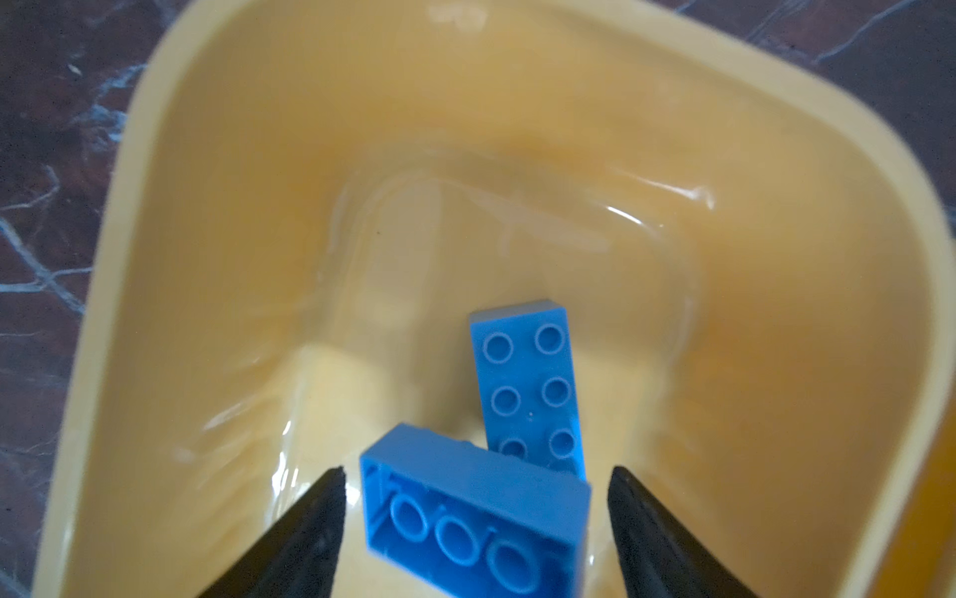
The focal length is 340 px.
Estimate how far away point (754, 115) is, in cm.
6.7
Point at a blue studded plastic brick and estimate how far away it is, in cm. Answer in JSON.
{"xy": [479, 520], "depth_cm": 9.0}
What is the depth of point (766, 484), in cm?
8.9
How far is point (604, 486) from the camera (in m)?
0.13
